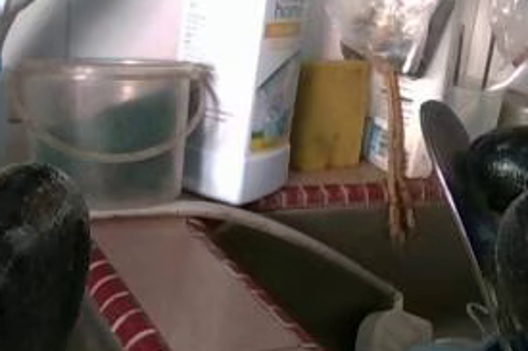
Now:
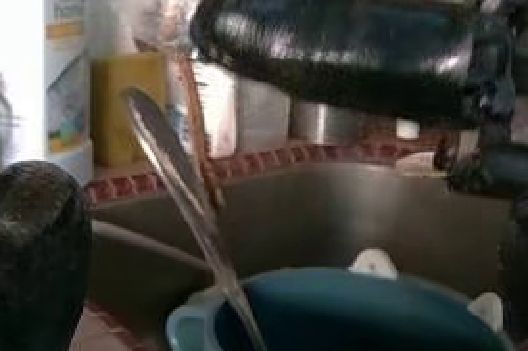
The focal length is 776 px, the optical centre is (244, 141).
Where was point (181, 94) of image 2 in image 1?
[382, 107]
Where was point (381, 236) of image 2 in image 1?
out of view
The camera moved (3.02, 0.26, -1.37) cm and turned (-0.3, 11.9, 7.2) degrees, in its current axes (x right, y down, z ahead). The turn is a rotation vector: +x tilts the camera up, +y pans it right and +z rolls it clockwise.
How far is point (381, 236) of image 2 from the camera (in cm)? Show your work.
Match in image 1: out of view, so can't triangulate
Depth by eye ≈ 74.4 cm
